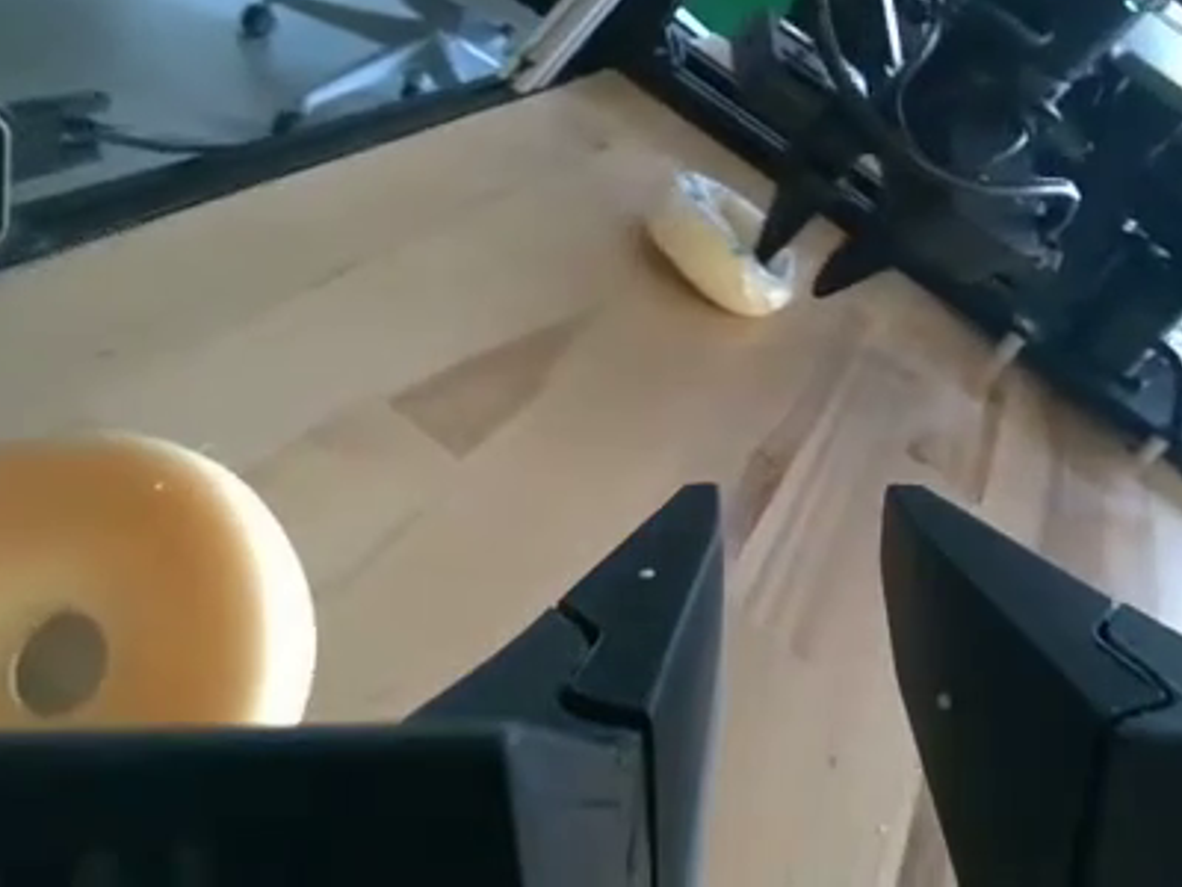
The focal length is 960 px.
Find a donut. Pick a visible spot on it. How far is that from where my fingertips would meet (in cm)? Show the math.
Where the fingertips would meet: pixel (823, 522), depth ≈ 10.9 cm
Donut: pixel (704, 223), depth ≈ 44.3 cm
Forward = object depth - fingertip depth = 44.3 - 10.9 = 33.4 cm
Right of the fingertips ≈ -2.2 cm
Down from the fingertips ≈ -8.1 cm
Distance = sqrt(forward^2 + right^2 + down^2) = sqrt(33.4^2 + (-2.2)^2 + (-8.1)^2) = 34.4 cm
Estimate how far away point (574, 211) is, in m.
0.46
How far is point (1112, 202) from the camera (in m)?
0.57
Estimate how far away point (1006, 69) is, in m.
0.39
